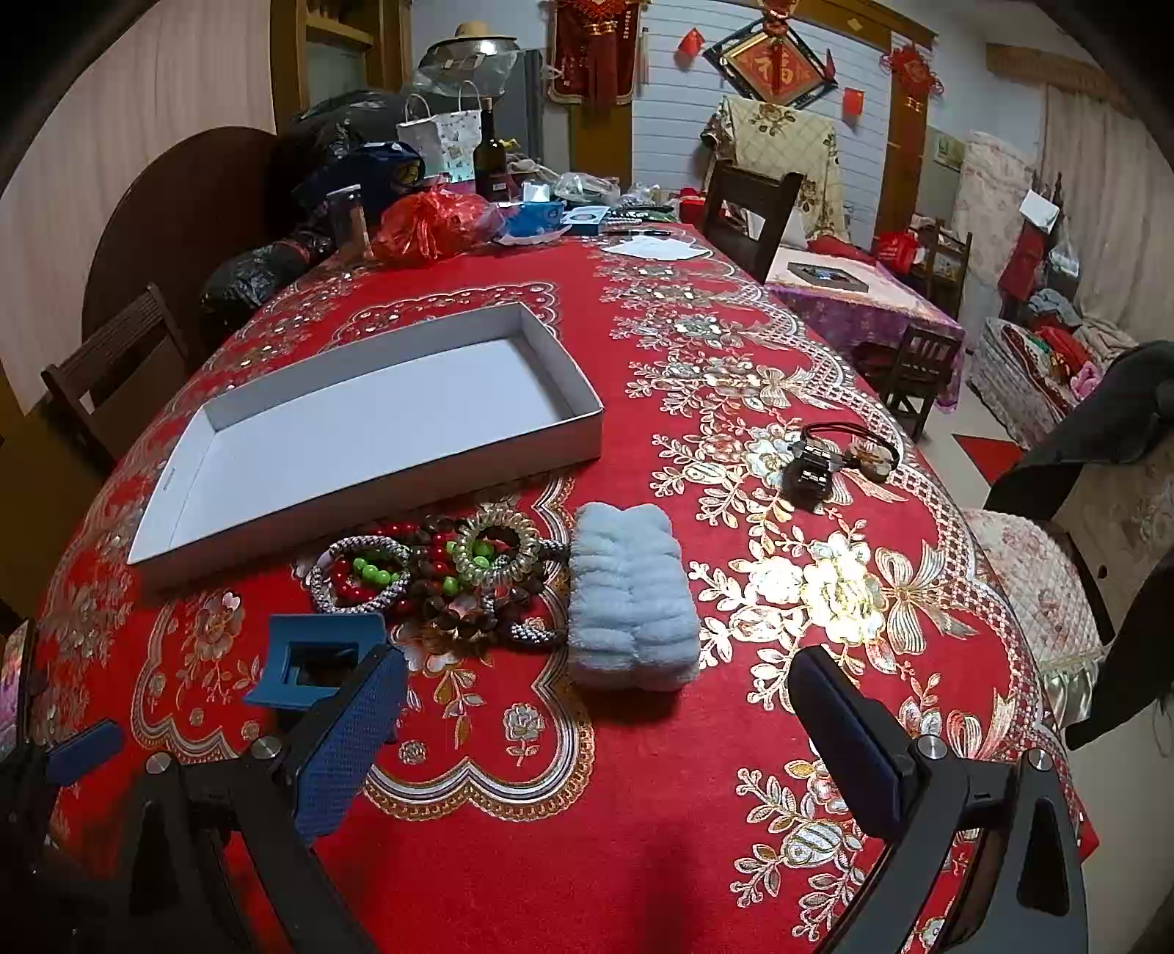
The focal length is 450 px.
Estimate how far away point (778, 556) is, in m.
0.222
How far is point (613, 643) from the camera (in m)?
0.160
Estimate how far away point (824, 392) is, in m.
0.336
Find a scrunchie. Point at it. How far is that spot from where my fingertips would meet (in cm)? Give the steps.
Where the fingertips would meet: at (594, 647), depth ≈ 12.9 cm
Scrunchie: at (635, 595), depth ≈ 16.9 cm
Forward = object depth - fingertip depth = 16.9 - 12.9 = 4.0 cm
Right of the fingertips ≈ 1.6 cm
Down from the fingertips ≈ -0.9 cm
Total distance = sqrt(forward^2 + right^2 + down^2) = sqrt(4.0^2 + 1.6^2 + (-0.9)^2) = 4.4 cm
